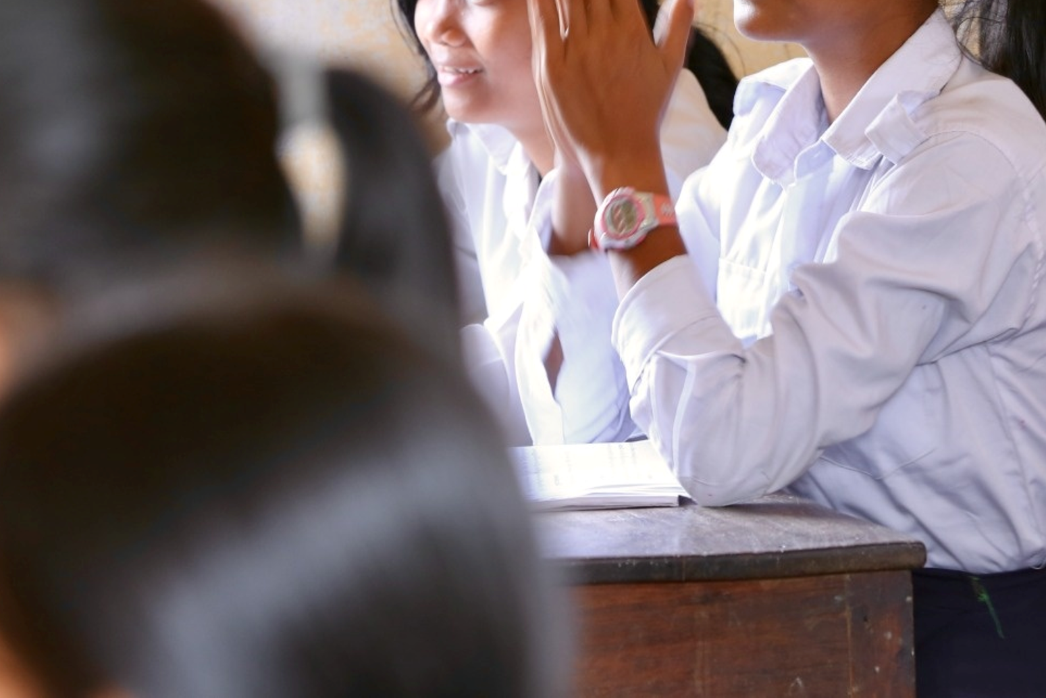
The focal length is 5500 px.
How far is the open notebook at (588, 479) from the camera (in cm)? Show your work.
Edges: (518, 478), (672, 473)
Physical size ≈ 9.4 cm
Apparent size = √((672 - 518)² + (478 - 473)²) = 154 px
Depth = focal length × physical size / apparent size = 5500 × 9.4 / 154 = 335.7 cm
